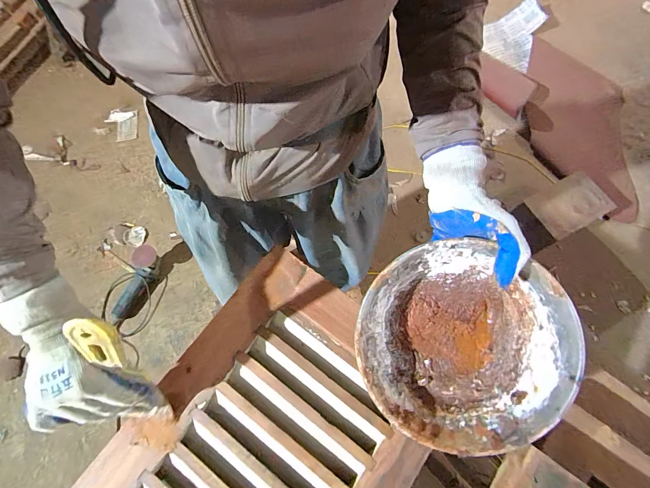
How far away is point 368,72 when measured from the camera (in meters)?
0.33

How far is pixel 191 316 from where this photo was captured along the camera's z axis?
1.24m

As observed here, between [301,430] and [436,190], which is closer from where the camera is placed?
[436,190]

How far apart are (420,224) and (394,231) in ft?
0.46

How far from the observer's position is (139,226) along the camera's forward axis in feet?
4.42

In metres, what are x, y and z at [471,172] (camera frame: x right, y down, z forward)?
(0.148, -0.072, 0.325)

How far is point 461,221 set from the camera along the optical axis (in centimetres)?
32.8

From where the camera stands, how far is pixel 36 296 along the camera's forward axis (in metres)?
0.30

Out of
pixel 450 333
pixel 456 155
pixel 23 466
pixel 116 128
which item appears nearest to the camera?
pixel 456 155

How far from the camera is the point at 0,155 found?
0.964 ft

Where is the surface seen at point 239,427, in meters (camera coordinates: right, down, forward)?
(-0.110, 0.235, 0.410)

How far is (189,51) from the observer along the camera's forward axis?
170 millimetres

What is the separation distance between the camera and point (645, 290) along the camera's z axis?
4.189 ft

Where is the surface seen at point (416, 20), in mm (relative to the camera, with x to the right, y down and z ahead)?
(96, -234, 335)

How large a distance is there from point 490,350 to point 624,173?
5.404ft

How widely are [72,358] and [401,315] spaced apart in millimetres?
350

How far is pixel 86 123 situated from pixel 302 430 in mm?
1761

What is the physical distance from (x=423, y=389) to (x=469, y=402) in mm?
52

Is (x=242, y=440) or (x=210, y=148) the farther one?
(x=242, y=440)

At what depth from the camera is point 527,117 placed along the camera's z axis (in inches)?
59.53

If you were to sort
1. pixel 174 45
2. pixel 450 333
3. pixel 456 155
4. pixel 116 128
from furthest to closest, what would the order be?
pixel 116 128, pixel 450 333, pixel 456 155, pixel 174 45

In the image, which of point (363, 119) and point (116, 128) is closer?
point (363, 119)

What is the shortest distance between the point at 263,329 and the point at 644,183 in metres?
1.80
